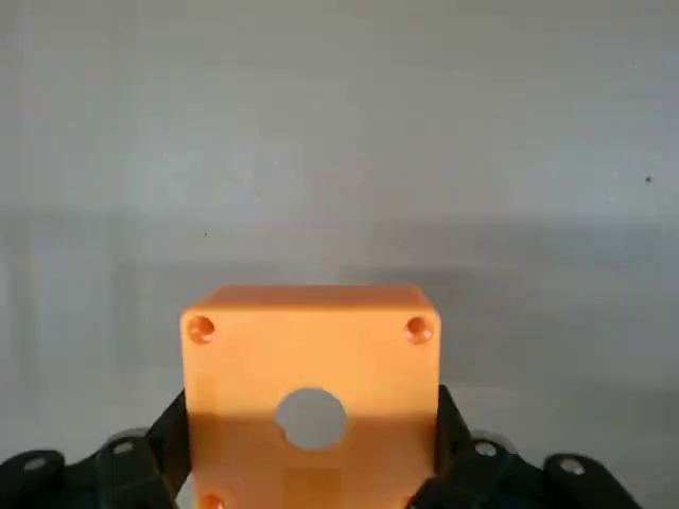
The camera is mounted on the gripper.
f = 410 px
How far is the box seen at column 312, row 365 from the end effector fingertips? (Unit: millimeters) Around 41mm, I'd say.
